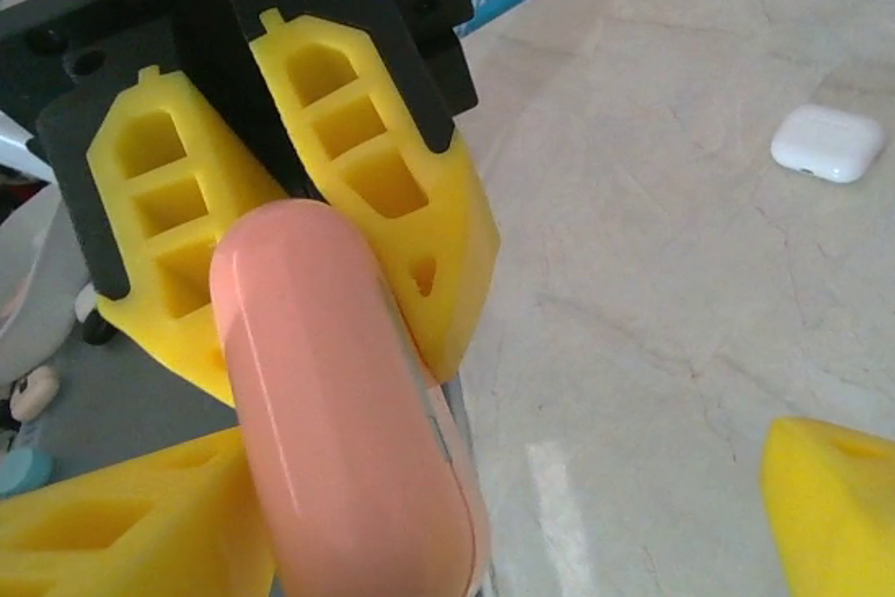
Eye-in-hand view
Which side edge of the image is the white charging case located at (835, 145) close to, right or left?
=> right
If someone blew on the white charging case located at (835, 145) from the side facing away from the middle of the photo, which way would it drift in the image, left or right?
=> left
